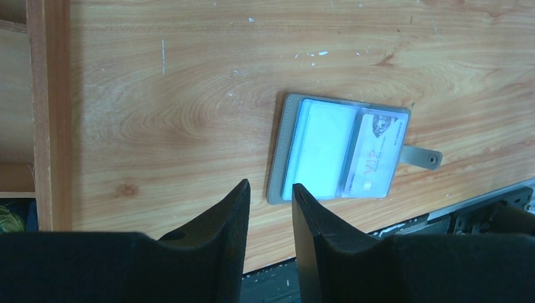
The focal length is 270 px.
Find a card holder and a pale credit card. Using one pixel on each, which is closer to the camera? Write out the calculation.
Card holder: at (287, 148), depth ~ 24.3 cm
Pale credit card: at (376, 154), depth ~ 28.3 cm
Depths: 24.3 < 28.3
Closer: card holder
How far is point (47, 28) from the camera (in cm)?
12.9
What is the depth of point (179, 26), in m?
0.19
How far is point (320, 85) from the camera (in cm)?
24.8
